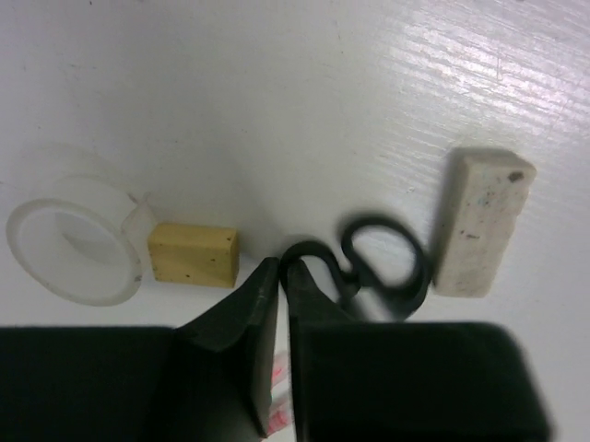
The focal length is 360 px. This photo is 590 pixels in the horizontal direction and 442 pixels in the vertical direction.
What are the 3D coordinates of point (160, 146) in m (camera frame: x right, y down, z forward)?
(-0.048, -0.028, 0.126)

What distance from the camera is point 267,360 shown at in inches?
4.77

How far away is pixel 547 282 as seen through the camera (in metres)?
0.141

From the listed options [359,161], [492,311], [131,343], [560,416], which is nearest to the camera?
[131,343]

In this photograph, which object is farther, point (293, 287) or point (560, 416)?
point (560, 416)

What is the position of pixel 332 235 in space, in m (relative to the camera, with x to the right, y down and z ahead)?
(0.013, 0.004, 0.139)

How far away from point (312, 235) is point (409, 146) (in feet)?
0.157

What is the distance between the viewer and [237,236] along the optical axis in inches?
5.59

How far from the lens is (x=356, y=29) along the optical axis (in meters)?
0.102

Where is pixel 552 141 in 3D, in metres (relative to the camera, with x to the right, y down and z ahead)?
(0.081, -0.027, 0.113)

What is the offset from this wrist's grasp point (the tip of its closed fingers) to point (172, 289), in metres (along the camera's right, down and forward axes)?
(-0.050, 0.012, 0.013)

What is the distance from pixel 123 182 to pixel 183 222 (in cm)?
2.7

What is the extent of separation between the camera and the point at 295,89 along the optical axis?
0.369ft

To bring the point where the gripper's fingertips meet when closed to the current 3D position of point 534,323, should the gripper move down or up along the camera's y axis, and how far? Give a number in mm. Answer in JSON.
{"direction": "down", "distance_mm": 26}

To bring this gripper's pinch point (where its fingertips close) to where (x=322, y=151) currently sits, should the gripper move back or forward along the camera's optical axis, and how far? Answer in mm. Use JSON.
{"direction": "back", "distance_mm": 27}

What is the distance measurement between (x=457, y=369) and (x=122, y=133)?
0.422 ft

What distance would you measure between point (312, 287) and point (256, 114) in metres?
0.058

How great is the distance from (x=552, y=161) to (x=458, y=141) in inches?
1.26

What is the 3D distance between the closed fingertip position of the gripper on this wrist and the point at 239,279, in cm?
2.0

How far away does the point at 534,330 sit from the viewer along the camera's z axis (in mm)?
155

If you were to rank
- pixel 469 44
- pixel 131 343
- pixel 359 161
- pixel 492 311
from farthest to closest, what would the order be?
pixel 492 311
pixel 359 161
pixel 469 44
pixel 131 343

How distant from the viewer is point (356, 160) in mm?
123

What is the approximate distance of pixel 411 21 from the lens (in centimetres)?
10.0

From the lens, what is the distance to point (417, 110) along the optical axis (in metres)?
0.112

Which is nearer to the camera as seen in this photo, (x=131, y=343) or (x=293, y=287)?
(x=131, y=343)

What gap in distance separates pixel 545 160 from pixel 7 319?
0.251 metres

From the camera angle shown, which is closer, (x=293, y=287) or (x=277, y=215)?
(x=293, y=287)
